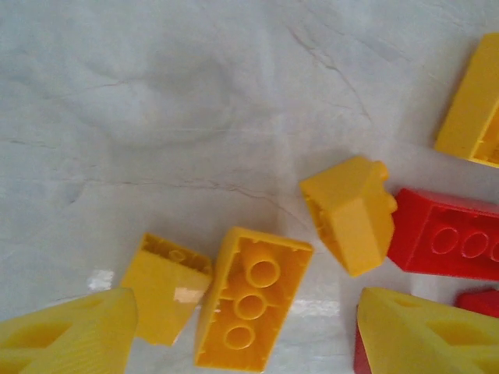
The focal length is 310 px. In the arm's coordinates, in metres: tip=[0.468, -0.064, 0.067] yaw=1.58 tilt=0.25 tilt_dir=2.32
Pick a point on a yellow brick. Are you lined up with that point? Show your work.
Yellow brick: at (351, 206)
Going straight down, the gripper lands at: (234, 260)
Gap right in the picture ≈ 0.039 m
Gap up in the picture ≈ 0.025 m
Picture right, in the arm's axes = (cos(yaw), sin(yaw)) = (cos(1.58), sin(1.58)) = (-0.009, 1.000)
Picture up, in the arm's axes = (-sin(yaw), cos(yaw)) = (-1.000, -0.009)
Move = gap right × picture right + gap up × picture up = 0.039 × (-0.009, 1.000) + 0.025 × (-1.000, -0.009) = (-0.025, 0.039) m
Goal = tip + move = (0.468, -0.064) + (-0.025, 0.039) = (0.443, -0.025) m
Length of the move = √((-0.025)² + 0.039²) = 0.046 m
Lined up (within 0.02 m)? 0.046 ≥ 0.02, so no
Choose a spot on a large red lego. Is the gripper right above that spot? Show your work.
Large red lego: at (446, 235)
Going straight down, the gripper lands at: (234, 260)
Gap right in the picture ≈ 0.089 m
Gap up in the picture ≈ 0.004 m
Picture right, in the arm's axes = (cos(yaw), sin(yaw)) = (cos(1.58), sin(1.58)) = (-0.009, 1.000)
Picture up, in the arm's axes = (-sin(yaw), cos(yaw)) = (-1.000, -0.009)
Move = gap right × picture right + gap up × picture up = 0.089 × (-0.009, 1.000) + 0.004 × (-1.000, -0.009) = (-0.005, 0.089) m
Goal = tip + move = (0.468, -0.064) + (-0.005, 0.089) = (0.463, 0.025) m
Length of the move = √((-0.005)² + 0.089²) = 0.089 m
Lined up (within 0.02 m)? 0.089 ≥ 0.02, so no
